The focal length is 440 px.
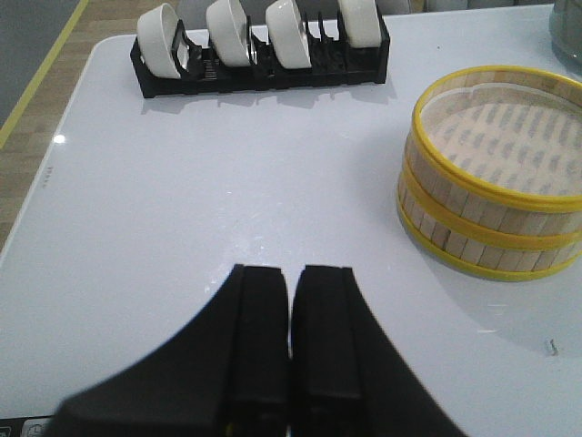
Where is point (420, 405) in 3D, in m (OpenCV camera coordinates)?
(0.020, 0.033, 0.071)

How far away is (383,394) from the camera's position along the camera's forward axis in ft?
0.24

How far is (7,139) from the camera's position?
1966 mm

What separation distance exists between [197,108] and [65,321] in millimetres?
376

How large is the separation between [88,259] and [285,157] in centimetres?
28.2

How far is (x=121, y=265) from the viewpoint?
0.52m

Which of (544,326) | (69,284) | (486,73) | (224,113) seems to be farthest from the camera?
(224,113)

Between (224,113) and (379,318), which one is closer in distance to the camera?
(379,318)

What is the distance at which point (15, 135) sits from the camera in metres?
1.99

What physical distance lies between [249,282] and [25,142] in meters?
2.18

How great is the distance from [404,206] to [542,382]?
22.1 cm

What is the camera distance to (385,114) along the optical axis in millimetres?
687

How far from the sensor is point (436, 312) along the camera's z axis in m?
0.46

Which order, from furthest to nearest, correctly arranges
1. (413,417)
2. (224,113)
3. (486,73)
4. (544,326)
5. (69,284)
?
1. (224,113)
2. (486,73)
3. (69,284)
4. (544,326)
5. (413,417)

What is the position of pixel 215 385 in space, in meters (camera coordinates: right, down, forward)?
(-0.012, 0.028, 0.068)

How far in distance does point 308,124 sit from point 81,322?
15.88 inches

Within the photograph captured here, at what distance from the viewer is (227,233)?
0.54 m

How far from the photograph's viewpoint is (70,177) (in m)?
0.62

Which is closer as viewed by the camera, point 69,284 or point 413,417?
point 413,417

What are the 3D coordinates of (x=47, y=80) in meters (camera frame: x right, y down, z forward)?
(-1.239, -0.596, 2.284)

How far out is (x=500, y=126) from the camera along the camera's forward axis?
51.4 cm

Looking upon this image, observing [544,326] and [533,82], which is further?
[533,82]

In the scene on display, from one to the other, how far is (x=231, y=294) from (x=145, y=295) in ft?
1.40
